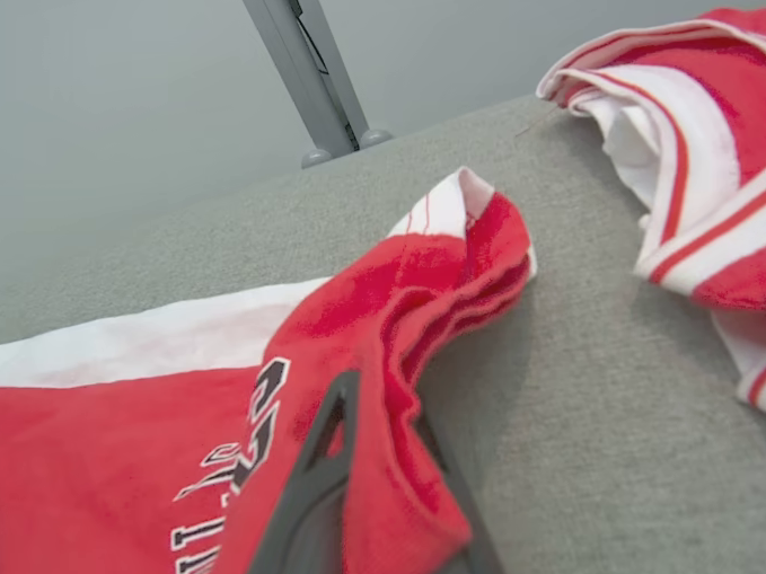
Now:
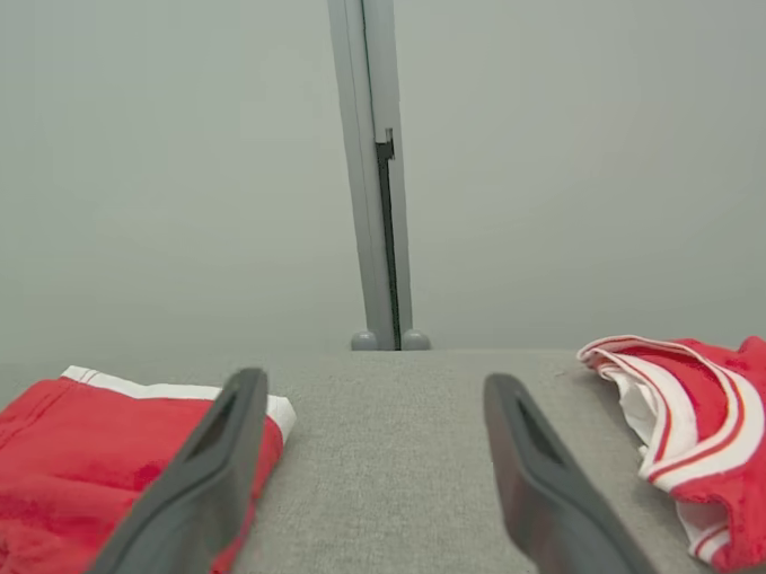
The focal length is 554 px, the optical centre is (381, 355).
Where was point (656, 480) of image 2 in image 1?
[666, 278]
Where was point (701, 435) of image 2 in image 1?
[746, 171]
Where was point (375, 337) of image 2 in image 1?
[328, 154]
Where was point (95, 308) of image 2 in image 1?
[17, 216]
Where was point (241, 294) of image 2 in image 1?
[157, 149]
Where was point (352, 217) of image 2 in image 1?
out of view
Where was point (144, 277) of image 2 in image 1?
[46, 164]
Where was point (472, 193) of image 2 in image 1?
out of view
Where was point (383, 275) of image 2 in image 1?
[308, 69]
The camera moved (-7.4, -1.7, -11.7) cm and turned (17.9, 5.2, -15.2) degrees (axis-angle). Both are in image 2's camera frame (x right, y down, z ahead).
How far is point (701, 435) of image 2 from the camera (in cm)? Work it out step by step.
Match in image 1: (746, 171)
Lens distortion: small
Without the rotation = (746, 171) rotated by (-17.9, -5.2, 15.2) degrees = (680, 440)
Disparity in x = 680 - 701 = -21 px
Pixels from centre = 680 - 381 = 299 px
Depth = (focal length × move right - pixels from centre × move ahead) / disparity = (554 × (-7.4) - 299 × (-11.7)) / (-21) = (-4099.6 - (-3498.3)) / (-21) = -601.3 / (-21) = 28.6 cm
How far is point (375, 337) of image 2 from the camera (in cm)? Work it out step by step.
Match in image 1: (328, 154)
Lens distortion: small
Without the rotation = (328, 154) rotated by (-17.9, -5.2, 15.2) degrees = (312, 320)
Disparity in x = 312 - 375 = -63 px
Pixels from centre = 312 - 381 = -69 px
Depth = (focal length × move right - pixels from centre × move ahead) / disparity = (554 × (-7.4) - (-69) × (-11.7)) / (-63) = (-4099.6 - 807.3) / (-63) = -4906.9 / (-63) = 77.9 cm
